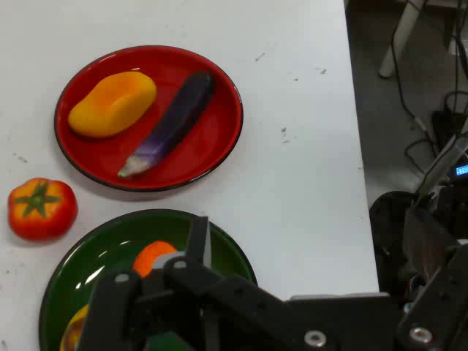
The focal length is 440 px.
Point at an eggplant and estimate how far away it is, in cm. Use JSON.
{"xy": [191, 100], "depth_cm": 59.3}
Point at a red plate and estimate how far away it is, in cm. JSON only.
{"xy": [98, 157], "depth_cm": 59.2}
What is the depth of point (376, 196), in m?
1.231
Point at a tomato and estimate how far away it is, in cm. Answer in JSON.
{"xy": [42, 206], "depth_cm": 48.8}
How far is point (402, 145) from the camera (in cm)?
132.7
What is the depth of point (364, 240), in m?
0.543
